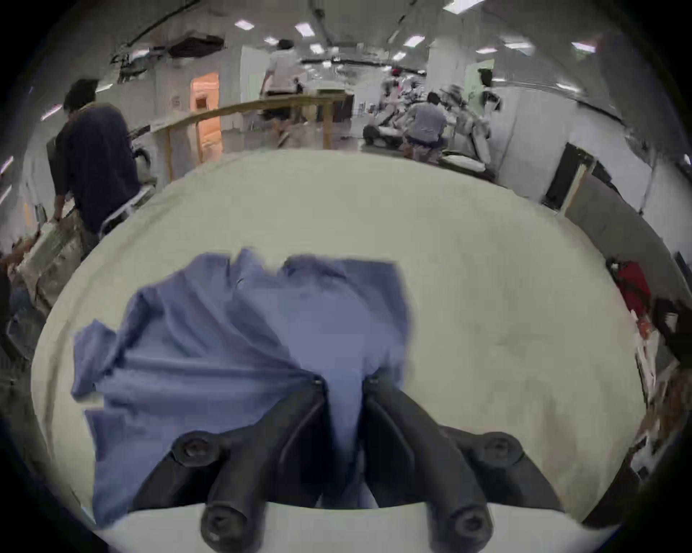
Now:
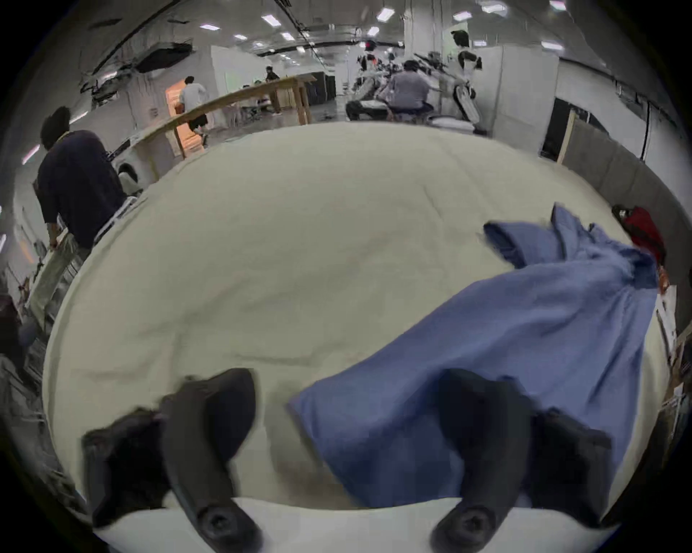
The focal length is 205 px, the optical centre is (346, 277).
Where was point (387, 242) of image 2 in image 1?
[441, 308]
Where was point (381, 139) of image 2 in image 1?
[415, 188]
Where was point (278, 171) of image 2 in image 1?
[330, 210]
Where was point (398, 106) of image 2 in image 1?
[415, 137]
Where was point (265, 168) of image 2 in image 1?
[314, 202]
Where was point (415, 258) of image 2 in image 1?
[461, 323]
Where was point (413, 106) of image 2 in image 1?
[429, 139]
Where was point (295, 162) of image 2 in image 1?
[343, 203]
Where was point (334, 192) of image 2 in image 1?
[391, 250]
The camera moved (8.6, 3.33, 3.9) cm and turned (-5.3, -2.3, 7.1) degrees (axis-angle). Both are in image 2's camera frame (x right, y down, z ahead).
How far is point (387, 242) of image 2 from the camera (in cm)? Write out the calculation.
Match in image 1: (441, 308)
Lens distortion: too large to triangulate
Depth by eye ~ 18.2 cm
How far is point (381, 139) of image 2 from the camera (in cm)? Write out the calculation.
Match in image 1: (415, 188)
Lens distortion: too large to triangulate
Depth by eye ~ 43.5 cm
